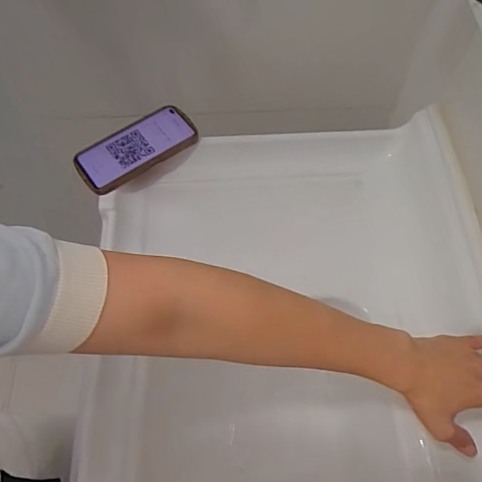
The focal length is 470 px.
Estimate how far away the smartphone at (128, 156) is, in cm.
66.1
